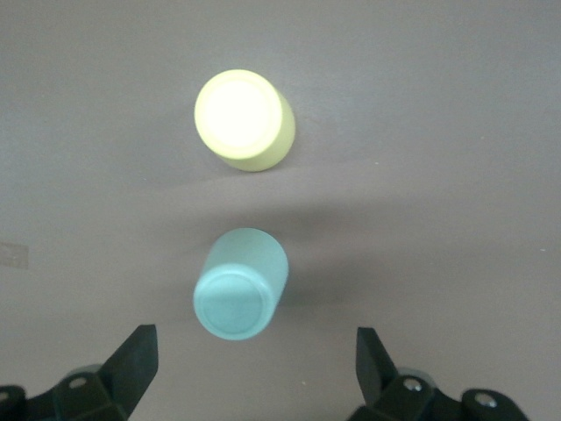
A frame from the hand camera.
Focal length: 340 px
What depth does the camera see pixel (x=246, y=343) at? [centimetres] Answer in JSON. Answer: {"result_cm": 32.3}
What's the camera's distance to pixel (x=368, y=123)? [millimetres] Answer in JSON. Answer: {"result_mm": 292}
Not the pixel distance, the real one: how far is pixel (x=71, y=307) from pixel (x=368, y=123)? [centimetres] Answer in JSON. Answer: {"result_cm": 32.5}
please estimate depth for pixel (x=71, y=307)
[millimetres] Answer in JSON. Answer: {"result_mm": 322}
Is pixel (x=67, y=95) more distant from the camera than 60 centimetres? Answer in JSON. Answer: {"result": false}
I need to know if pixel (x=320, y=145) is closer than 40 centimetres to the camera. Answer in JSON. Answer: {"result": true}
